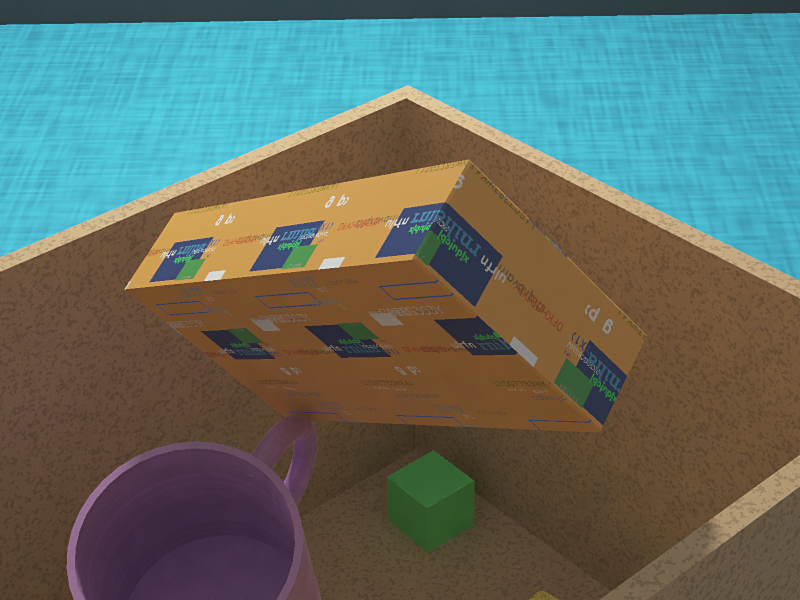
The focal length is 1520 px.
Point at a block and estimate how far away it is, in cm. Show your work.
Position in the image: (430, 500)
Endpoints: (409, 464), (452, 536)
Size in the image = √((452 - 409)² + (536 - 464)²) = 84 px
True size ≈ 4.3 cm
Depth = focal length · true size / size in the image = 1520 · 4.3 / 84 = 77.8 cm
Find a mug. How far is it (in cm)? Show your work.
Position in the image: (199, 524)
Endpoints: (82, 507), (296, 507)
Size in the image = 296 - 82 = 214 px
True size ≈ 8.1 cm
Depth = focal length · true size / size in the image = 1520 · 8.1 / 214 = 57.5 cm
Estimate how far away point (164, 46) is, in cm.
128.0
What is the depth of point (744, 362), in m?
0.612
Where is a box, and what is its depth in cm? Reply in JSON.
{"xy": [394, 305], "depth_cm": 47.7}
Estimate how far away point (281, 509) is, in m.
0.590
